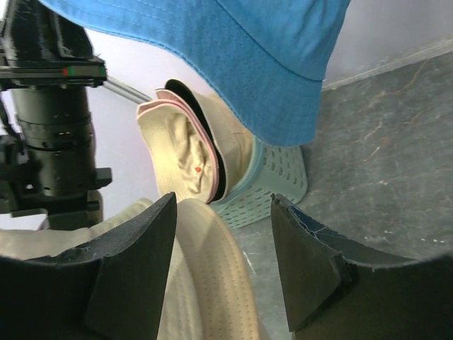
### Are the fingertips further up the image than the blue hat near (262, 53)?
no

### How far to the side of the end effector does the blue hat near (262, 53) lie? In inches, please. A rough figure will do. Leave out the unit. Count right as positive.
1

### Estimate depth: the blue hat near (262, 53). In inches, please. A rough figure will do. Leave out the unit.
7

